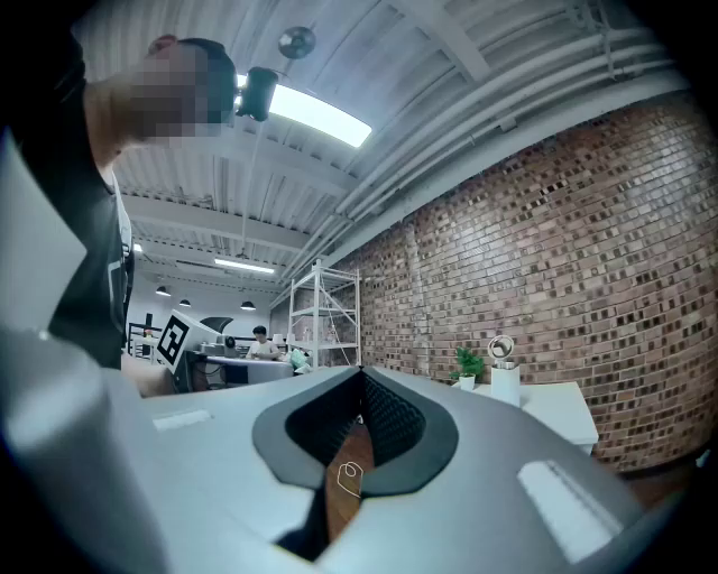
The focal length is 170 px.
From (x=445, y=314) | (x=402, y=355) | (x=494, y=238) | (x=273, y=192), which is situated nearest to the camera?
(x=494, y=238)

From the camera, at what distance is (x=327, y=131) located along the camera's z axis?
2.825 feet

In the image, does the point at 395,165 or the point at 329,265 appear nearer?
the point at 395,165

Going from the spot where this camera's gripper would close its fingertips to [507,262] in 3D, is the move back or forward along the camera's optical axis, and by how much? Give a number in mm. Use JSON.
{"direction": "forward", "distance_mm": 807}

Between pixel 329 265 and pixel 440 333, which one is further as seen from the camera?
pixel 329 265

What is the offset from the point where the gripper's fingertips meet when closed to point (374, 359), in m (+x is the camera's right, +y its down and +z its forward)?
(0.150, 0.779, 1.713)

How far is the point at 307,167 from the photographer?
1.50 meters

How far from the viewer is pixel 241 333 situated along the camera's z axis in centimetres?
418.6

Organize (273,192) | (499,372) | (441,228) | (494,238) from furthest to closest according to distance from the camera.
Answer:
(273,192) > (441,228) > (494,238) > (499,372)

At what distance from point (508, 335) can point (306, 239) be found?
3192mm

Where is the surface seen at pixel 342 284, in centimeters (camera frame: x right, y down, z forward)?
(-27.3, -2.2, 246.0)

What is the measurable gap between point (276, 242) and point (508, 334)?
3.22 meters

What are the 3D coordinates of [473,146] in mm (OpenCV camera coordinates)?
(1015, -1260, 1099)

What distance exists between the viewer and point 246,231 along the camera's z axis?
2.42 metres

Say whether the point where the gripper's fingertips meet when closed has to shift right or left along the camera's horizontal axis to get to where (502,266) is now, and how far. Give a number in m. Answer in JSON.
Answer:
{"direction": "right", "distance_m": 0.950}

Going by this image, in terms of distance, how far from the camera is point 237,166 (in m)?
1.48

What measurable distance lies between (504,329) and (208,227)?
3.69m

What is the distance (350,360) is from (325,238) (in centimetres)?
180.1

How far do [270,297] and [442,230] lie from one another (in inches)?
195.33

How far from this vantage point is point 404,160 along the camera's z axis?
152.7cm

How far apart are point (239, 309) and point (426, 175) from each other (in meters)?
5.31

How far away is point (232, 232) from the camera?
226.1 centimetres

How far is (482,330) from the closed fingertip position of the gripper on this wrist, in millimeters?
1245

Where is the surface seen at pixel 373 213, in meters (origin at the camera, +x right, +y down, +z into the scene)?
(0.151, -0.940, 2.101)

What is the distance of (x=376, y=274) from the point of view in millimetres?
2003

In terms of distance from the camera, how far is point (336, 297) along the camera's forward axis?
2.75m

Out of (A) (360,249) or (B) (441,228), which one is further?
(A) (360,249)
